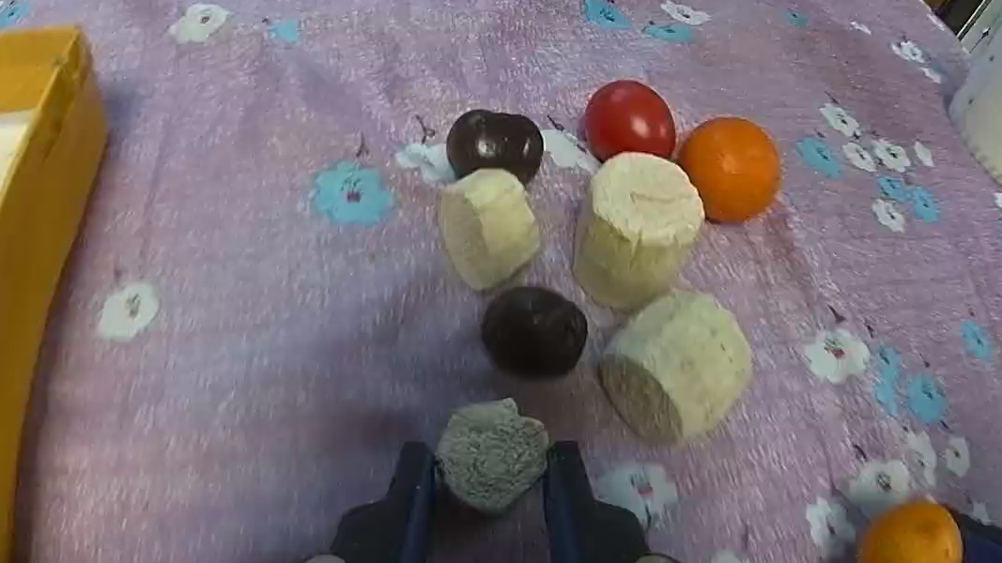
Question: Edge to edge, how wide is the pale fruit chunk located at <674, 368>? Answer in a sentence.
Answer: A grasp on the pale fruit chunk located at <674, 368> requires a jaw opening of about 1.5 inches.

Question: Of the pale fruit chunk located at <674, 368> and the orange located at <727, 156>, which lies nearer to the camera? Answer in a sentence.
Answer: Comparing how far the pale fruit chunk located at <674, 368> and the orange located at <727, 156> are from the camera, the nearer is the pale fruit chunk.

Question: What is the direct line distance between the pale fruit chunk located at <674, 368> and the orange located at <727, 156>? Answer in a sentence.
Answer: distance from the pale fruit chunk located at <674, 368> to the orange located at <727, 156> is roughly 3.0 inches

